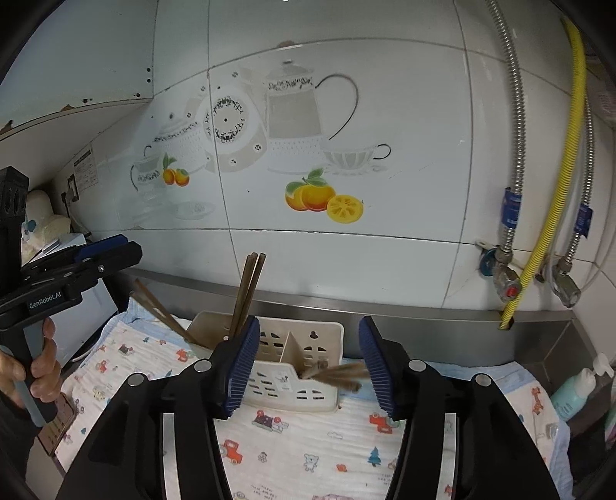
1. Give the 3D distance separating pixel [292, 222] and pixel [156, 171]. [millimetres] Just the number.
268
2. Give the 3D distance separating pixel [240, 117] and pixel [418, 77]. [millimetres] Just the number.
223
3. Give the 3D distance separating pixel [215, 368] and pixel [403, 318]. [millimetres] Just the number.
295
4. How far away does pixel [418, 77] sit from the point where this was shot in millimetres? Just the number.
180
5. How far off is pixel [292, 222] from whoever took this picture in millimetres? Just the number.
316
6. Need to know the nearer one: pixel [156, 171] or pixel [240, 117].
pixel [240, 117]
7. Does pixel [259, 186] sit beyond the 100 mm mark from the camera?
yep
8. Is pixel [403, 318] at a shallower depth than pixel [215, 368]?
nope
